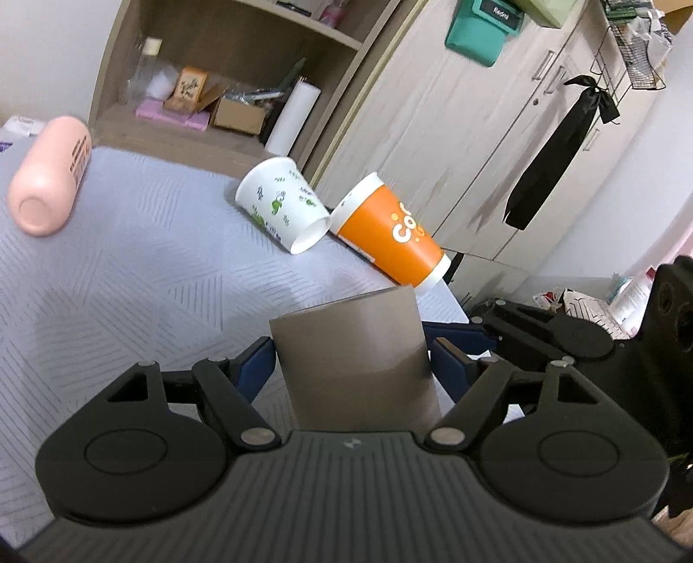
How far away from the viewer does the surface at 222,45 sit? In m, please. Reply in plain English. That's 0.637m.
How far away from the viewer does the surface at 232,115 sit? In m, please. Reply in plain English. That's 0.644m.
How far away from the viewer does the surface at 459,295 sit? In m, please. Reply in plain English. That's 1.206m.
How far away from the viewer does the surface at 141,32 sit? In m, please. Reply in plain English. That's 0.453m.
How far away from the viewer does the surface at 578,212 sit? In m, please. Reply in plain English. That's 1.110m.
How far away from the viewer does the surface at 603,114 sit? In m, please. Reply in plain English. That's 0.576m.
